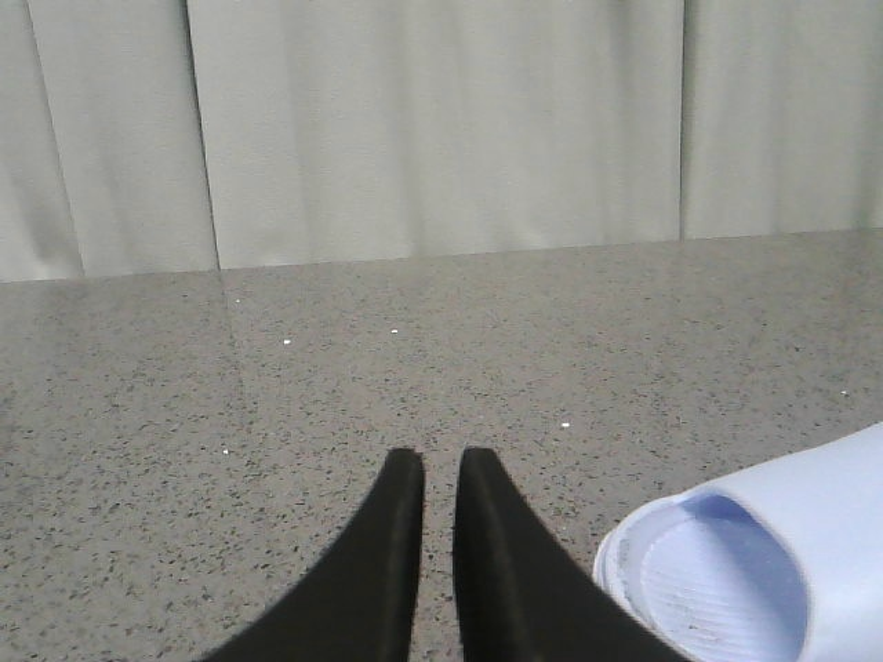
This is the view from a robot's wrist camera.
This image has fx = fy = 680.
| TCP correction for the slipper @ (755,566) (centimeters; use signs: + is right and up) | [10.2, -8.4] |
| gripper advance to level with the slipper @ (755,566) (centimeters) | 7.8 |
